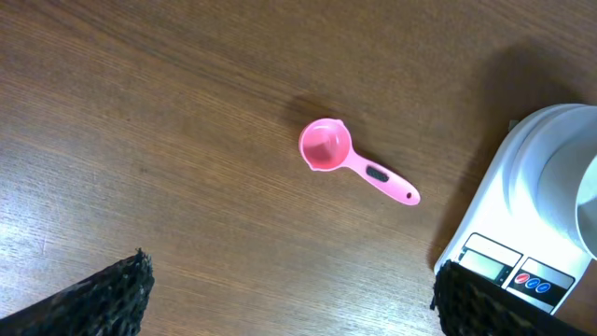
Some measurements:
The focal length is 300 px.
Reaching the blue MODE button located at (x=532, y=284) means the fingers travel 25.0 centimeters right, 17.9 centimeters down and 16.3 centimeters forward.
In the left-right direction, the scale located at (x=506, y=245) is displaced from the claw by 21.2 centimeters right.
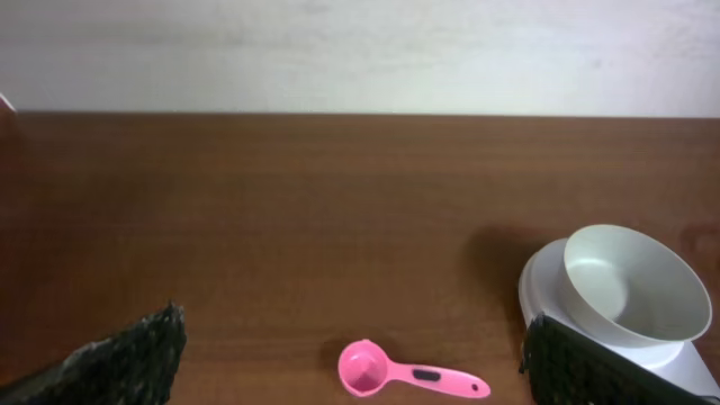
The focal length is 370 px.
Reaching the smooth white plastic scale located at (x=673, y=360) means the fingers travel 29.3 centimeters right, 20.9 centimeters down and 16.9 centimeters forward.
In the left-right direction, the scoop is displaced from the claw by 0.8 centimeters right.
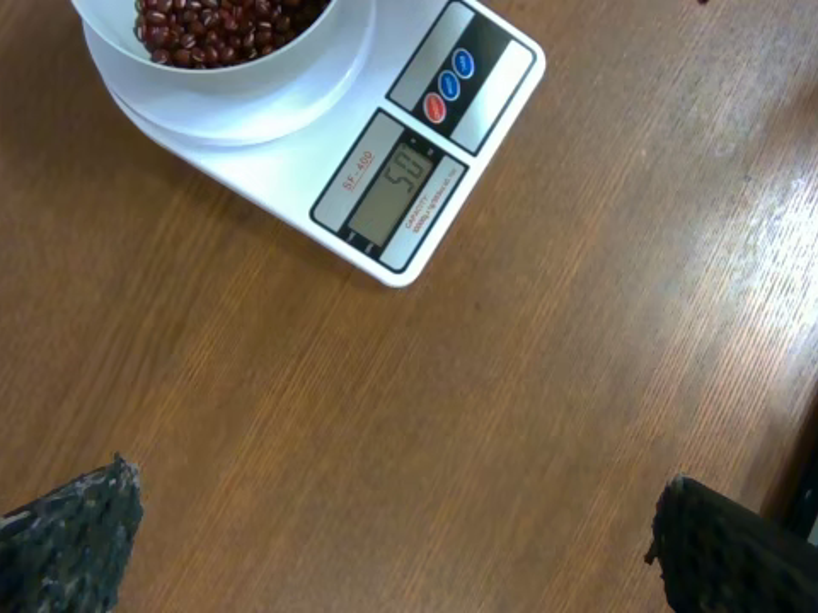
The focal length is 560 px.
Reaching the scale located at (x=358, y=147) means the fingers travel 2.4 centimeters left, 2.2 centimeters up and 21.5 centimeters forward.
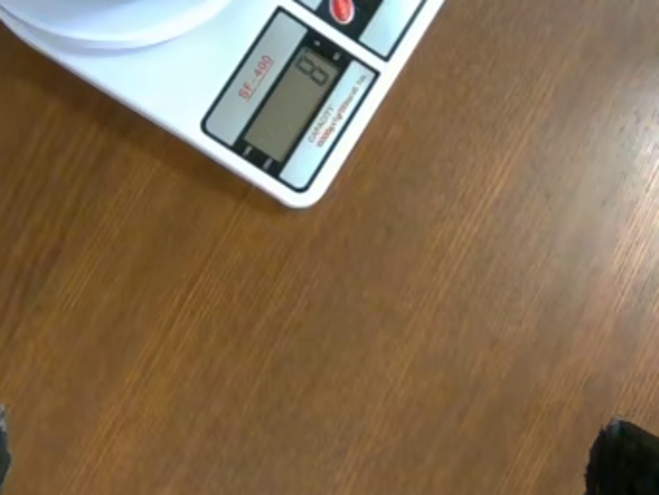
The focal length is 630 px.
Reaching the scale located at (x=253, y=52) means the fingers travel 2.4 centimeters left, 2.0 centimeters up and 21.6 centimeters forward.
